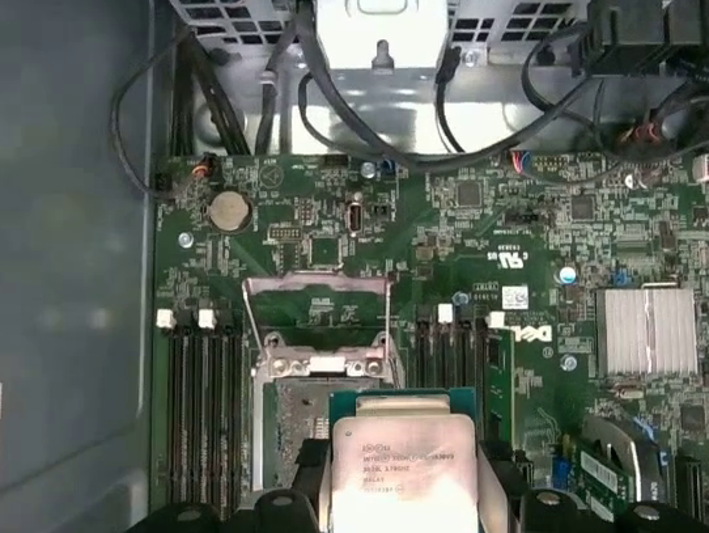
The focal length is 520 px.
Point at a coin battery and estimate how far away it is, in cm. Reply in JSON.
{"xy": [229, 211], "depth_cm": 26.3}
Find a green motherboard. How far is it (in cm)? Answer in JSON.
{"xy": [534, 227], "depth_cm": 26.5}
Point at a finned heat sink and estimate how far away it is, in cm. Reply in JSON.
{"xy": [652, 331], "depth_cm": 25.1}
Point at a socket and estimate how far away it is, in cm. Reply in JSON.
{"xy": [296, 423], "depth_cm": 25.6}
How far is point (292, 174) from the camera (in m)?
0.270
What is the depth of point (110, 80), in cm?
23.0
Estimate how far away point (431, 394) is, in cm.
16.2
